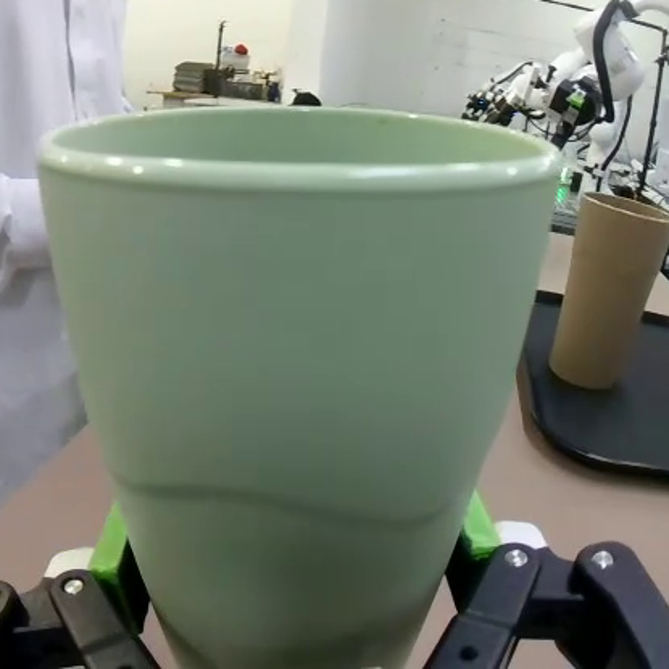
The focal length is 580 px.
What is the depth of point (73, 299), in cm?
6.9
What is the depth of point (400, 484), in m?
0.074
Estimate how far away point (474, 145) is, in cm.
9.8
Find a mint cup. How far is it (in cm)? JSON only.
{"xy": [302, 381], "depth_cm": 6.3}
